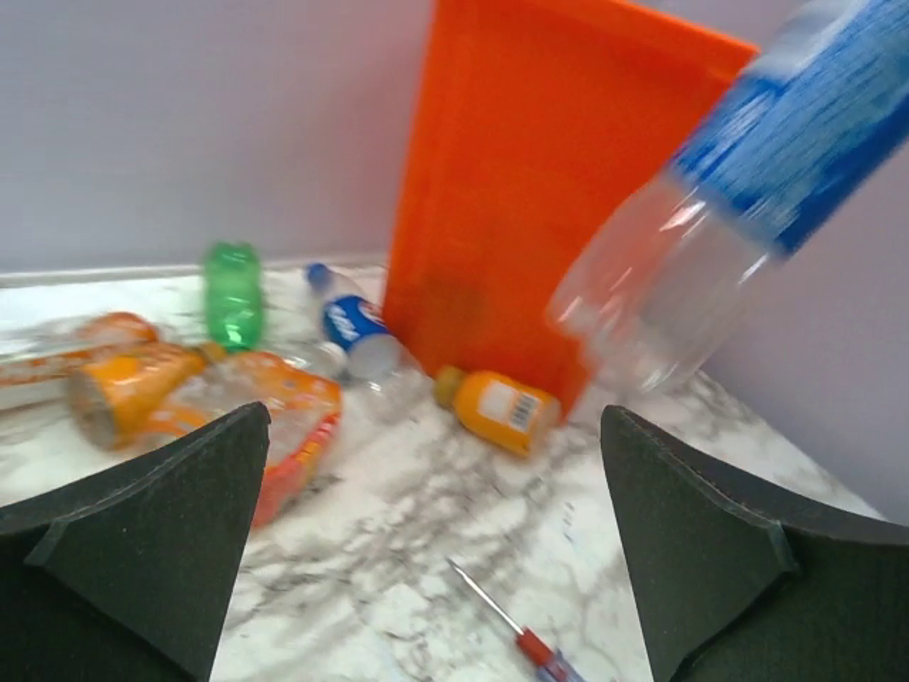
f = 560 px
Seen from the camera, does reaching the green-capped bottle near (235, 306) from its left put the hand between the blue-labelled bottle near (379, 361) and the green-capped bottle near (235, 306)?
no
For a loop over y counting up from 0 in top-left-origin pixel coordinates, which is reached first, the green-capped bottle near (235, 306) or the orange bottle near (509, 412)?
the green-capped bottle
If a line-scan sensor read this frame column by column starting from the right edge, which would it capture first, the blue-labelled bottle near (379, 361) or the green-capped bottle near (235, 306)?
the blue-labelled bottle
